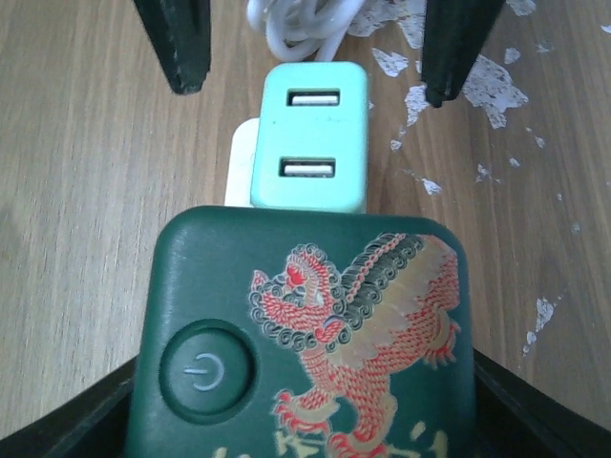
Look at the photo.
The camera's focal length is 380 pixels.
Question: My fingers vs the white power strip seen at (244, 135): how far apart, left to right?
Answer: left by 2 centimeters

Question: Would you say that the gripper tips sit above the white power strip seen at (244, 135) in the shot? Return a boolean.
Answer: false

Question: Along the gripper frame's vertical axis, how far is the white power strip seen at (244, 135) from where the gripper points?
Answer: up by 4 centimeters

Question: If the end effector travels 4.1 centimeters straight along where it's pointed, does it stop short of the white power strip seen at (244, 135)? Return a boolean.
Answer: true

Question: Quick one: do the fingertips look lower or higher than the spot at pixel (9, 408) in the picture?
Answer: higher

